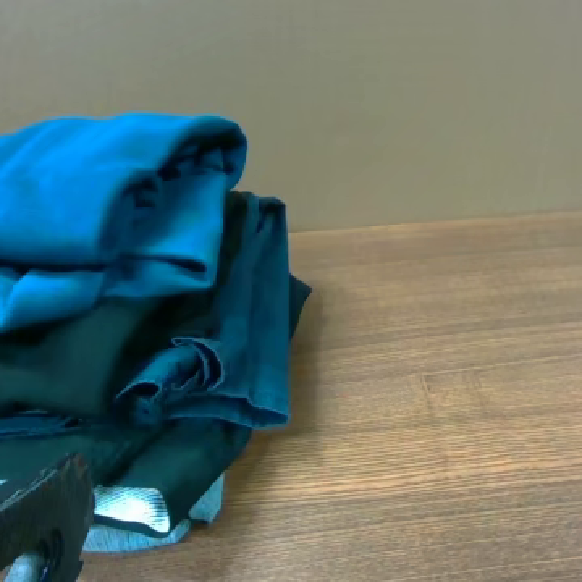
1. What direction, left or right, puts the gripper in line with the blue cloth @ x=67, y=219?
left
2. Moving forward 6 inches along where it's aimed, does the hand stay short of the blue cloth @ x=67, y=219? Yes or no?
yes
